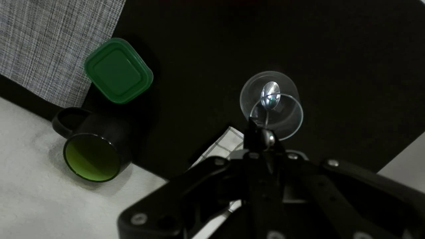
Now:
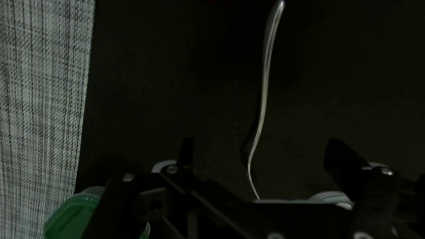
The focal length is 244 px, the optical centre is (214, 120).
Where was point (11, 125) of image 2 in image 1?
out of view
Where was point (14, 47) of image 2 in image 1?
out of view
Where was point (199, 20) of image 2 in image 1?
out of view
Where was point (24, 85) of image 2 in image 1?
out of view
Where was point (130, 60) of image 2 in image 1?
out of view
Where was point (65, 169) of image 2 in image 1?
[106, 27]
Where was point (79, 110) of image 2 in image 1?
out of view
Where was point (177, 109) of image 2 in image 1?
out of view
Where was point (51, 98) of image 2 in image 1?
out of view
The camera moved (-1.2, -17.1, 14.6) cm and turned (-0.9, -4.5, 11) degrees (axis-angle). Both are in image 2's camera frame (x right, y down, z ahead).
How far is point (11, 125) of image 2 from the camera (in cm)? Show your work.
Same point in image 1: out of view, so can't triangulate
Depth ≈ 22.9 cm
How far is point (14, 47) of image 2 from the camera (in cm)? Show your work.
Same point in image 1: out of view, so can't triangulate
Depth ≈ 19.5 cm
